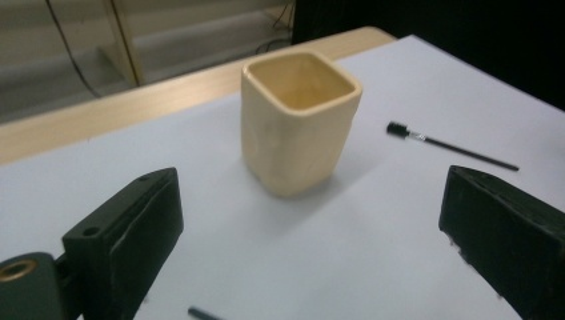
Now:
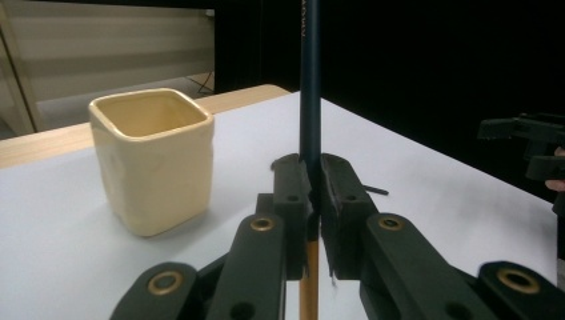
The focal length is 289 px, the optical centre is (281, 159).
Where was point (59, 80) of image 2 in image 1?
[149, 17]
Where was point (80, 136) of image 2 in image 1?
[200, 86]
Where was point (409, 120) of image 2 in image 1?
[524, 69]
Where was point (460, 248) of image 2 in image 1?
out of view
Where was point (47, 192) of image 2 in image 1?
[189, 145]
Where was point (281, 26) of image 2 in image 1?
out of view
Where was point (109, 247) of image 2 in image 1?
[251, 203]
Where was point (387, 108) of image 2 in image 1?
[496, 54]
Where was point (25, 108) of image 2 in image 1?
[123, 45]
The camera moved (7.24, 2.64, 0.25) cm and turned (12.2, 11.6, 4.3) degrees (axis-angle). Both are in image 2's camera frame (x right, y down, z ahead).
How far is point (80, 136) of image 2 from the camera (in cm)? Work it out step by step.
Match in image 1: (200, 86)
Lens distortion: small
Corrected for the turn = (200, 86) rotated by (-12.2, -11.6, -4.3) degrees = (132, 155)
Shift in x = 132 − 80 = 52 px
Pixels from centre = 132 − 281 = -149 px
Depth = (focal length × move right − pixels from centre × move ahead) / shift = (289 × 7.24 − (-149) × 0.25) / 52 = (2092.36 − (-37.25)) / 52 = 2129.61 / 52 = 41.0 cm
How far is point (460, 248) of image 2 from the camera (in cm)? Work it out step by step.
Match in image 1: out of view, so can't triangulate
Depth ≈ 32.8 cm
